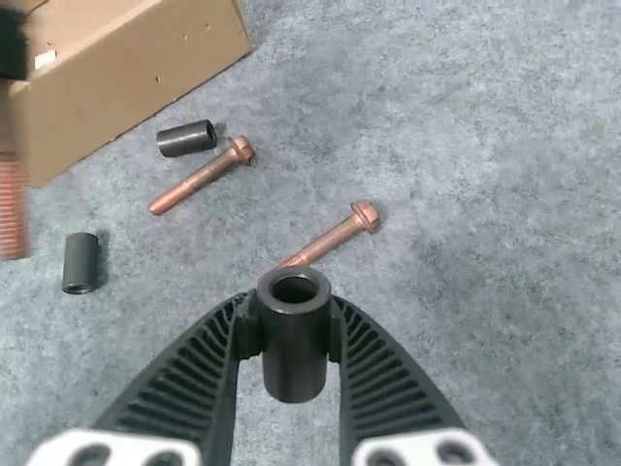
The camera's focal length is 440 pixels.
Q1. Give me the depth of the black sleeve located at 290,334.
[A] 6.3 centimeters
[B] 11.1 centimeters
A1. B

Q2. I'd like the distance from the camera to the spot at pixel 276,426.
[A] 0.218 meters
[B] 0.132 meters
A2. A

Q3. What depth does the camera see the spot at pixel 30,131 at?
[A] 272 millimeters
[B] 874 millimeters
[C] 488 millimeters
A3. A

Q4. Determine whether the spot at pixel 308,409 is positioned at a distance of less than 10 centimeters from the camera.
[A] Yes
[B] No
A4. B

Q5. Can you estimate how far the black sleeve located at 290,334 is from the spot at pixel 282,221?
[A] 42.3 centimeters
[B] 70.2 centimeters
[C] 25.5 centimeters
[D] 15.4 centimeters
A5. D

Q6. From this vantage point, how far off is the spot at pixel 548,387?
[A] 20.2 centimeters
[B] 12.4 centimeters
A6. A

